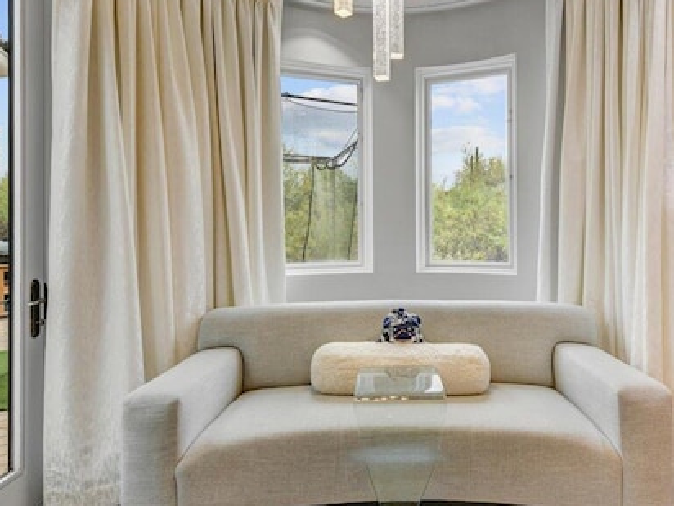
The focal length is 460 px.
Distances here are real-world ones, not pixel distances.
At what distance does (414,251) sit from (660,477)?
1920 mm

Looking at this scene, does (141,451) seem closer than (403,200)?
Yes

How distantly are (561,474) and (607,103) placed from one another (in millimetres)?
1754

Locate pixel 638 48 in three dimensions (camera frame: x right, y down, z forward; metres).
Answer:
(1.42, -0.96, 2.02)

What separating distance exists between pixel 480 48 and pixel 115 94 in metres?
2.12

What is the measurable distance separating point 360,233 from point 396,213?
285mm

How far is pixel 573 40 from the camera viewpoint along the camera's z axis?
92.7 inches

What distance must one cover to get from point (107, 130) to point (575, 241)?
225cm

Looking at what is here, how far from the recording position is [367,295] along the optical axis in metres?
3.15

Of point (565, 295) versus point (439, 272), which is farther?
point (439, 272)

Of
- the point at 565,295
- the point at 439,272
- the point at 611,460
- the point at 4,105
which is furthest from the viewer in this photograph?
the point at 439,272

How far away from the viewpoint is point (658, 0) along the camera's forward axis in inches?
74.5

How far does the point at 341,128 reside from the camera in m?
3.24

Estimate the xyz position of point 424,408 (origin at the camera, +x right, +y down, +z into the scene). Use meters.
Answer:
(0.32, 0.56, 1.63)

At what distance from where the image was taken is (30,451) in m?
2.03

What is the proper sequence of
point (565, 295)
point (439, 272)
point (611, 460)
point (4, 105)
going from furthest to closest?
point (439, 272), point (565, 295), point (4, 105), point (611, 460)

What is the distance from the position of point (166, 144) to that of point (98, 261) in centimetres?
64

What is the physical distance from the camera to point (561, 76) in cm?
246

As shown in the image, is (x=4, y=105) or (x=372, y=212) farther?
(x=372, y=212)

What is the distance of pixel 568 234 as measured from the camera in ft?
7.67

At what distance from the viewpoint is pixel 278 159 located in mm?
2802

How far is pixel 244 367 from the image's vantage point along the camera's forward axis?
7.61 feet

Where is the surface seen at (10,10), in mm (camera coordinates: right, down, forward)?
(-1226, -927, 1979)
